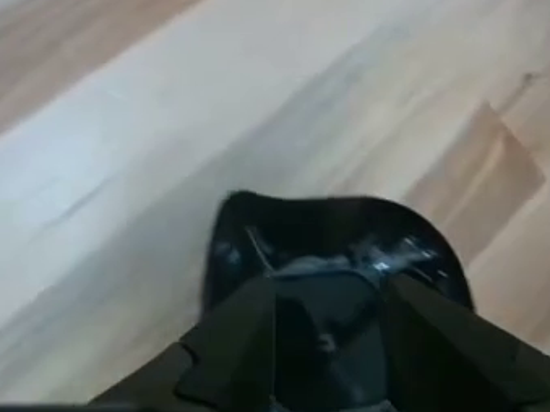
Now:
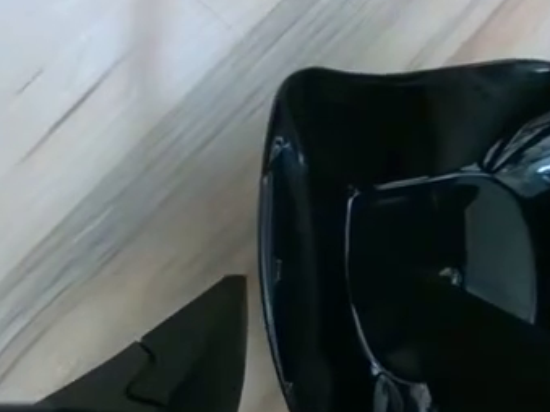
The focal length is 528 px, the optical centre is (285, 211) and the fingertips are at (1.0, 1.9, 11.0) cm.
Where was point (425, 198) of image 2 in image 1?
[314, 282]
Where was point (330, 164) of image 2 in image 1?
[255, 254]
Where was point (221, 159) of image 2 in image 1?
[174, 249]
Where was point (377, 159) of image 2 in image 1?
[286, 253]
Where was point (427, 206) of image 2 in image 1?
[311, 285]
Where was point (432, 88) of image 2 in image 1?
[320, 209]
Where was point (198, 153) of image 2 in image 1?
[159, 244]
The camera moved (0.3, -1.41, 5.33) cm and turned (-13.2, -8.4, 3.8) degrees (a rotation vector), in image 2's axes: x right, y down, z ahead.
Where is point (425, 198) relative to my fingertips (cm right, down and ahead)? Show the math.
Match in image 1: (314, 282)
Lens distortion: small
Without the rotation = (314, 282) rotated by (13.2, 8.4, -3.8) degrees = (394, 155)
Parallax in y = 155 - 198 = -43 px
Pixels from centre = 155 - 211 = -56 px
Depth = (focal length * move down - pixels from centre * move ahead) / parallax = (528 * (-1.41) - (-56) * 5.33) / (-43) = (-744.48 - (-298.48)) / (-43) = -446 / (-43) = 10.4 cm
Right of the camera = (x - centre x) * depth / focal length = (425 - 285) * 10.4 / 528 = 2.8 cm
Down from the camera = (y - centre y) * depth / focal length = (198 - 211) * 10.4 / 528 = -0.3 cm
Offset = (right, down, depth) - fingertips = (2.8, -0.3, 10.4) - (1.0, 1.9, 11.0) = (1.8, -2.2, -0.6) cm
Is that point where the fingertips would close? no
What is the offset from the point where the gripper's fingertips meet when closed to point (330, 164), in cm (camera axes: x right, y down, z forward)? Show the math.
Match in image 1: (255, 254)
Lens distortion: small
Without the rotation = (255, 254) rotated by (13.2, 8.4, -3.8) degrees = (332, 131)
Parallax in y = 131 - 164 = -33 px
Pixels from centre = 131 - 211 = -80 px
Depth = (focal length * move down - pixels from centre * move ahead) / parallax = (528 * (-1.41) - (-80) * 5.33) / (-33) = (-744.48 - (-426.4)) / (-33) = -318.08 / (-33) = 9.6 cm
Right of the camera = (x - centre x) * depth / focal length = (330 - 285) * 9.6 / 528 = 0.8 cm
Down from the camera = (y - centre y) * depth / focal length = (164 - 211) * 9.6 / 528 = -0.9 cm
Offset = (right, down, depth) - fingertips = (0.8, -0.9, 9.6) - (1.0, 1.9, 11.0) = (-0.2, -2.8, -1.4) cm
Is that point where the fingertips would close? no
